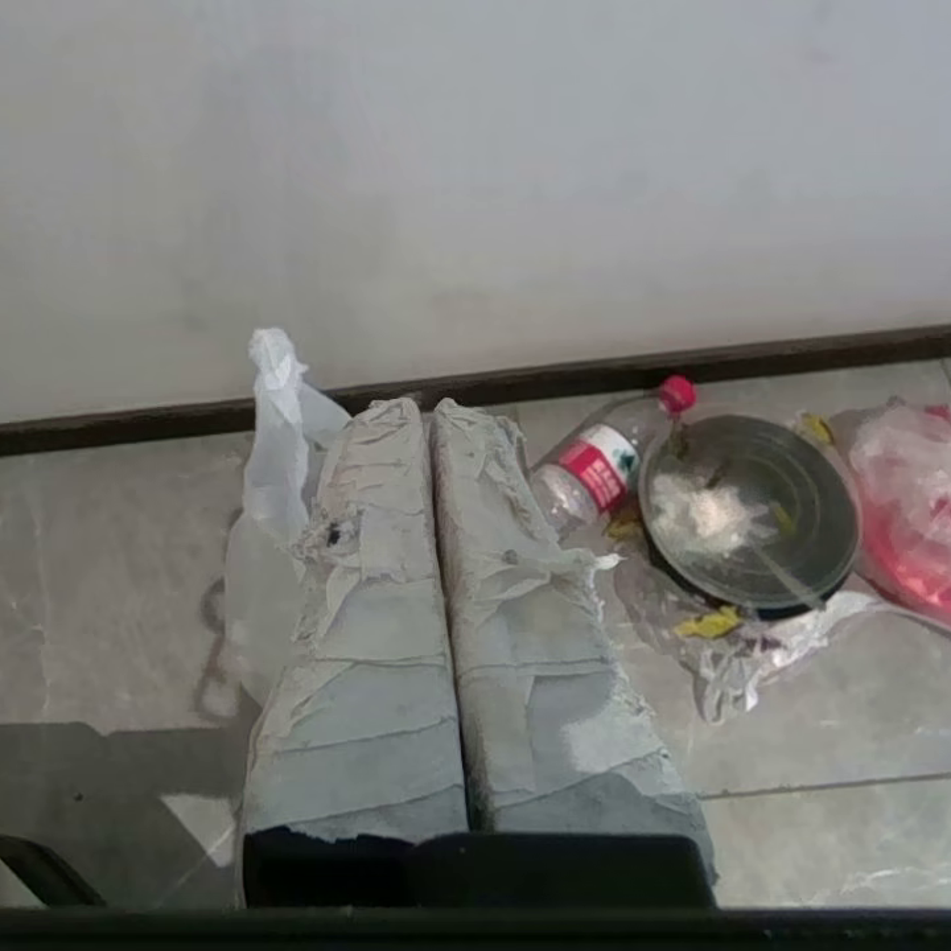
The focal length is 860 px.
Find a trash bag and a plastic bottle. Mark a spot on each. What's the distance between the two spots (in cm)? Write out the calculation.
Trash bag: pixel (297, 414), depth ≈ 47.5 cm
Plastic bottle: pixel (585, 473), depth ≈ 71.4 cm
Difference in the image plane ≈ 22.9 cm
Depth difference = 71.4 - 47.5 = 23.9 cm
Total distance = √(difference in the image plane² + depth difference²) = √(22.9² + 23.9²) = 33.1 cm
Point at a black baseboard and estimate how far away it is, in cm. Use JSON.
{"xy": [814, 354], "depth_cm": 78.9}
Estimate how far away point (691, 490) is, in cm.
68.7
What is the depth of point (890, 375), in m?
0.802
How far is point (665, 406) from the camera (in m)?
0.764
